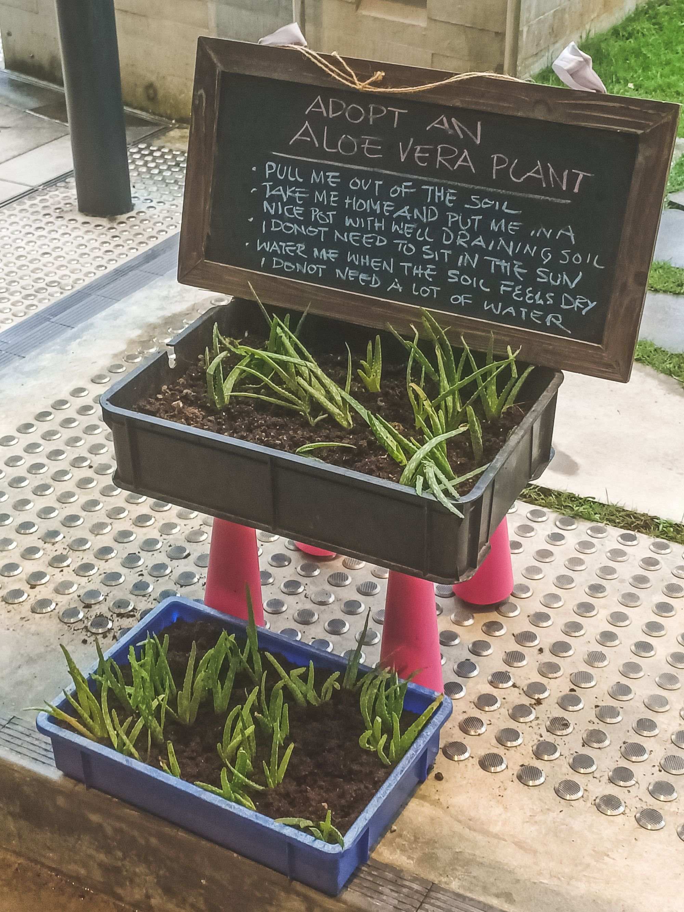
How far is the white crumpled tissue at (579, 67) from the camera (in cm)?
214.1
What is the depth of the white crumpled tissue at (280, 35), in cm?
247.1
